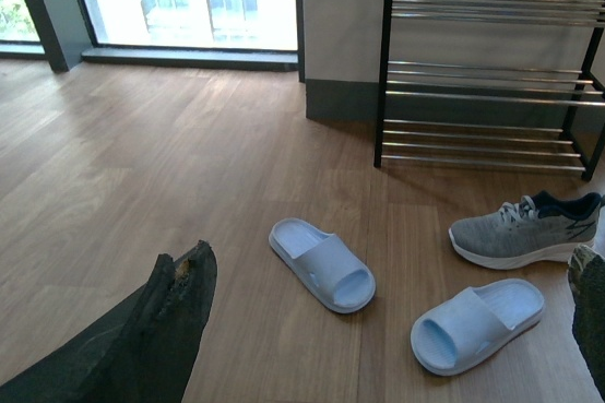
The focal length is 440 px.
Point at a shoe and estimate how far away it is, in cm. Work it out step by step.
Location: (537, 229)
Edge pixels: (451, 240), (597, 220)
Size in pixels = √((597 − 451)² + (240 − 220)²) = 147 px
Real size ≈ 24.4 cm
Distance from the camera = focal length × real size / size in pixels = 440 × 24.4 / 147 = 73.0 cm
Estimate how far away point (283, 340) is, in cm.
65.2
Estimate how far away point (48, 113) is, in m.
1.318
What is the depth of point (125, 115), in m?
1.294
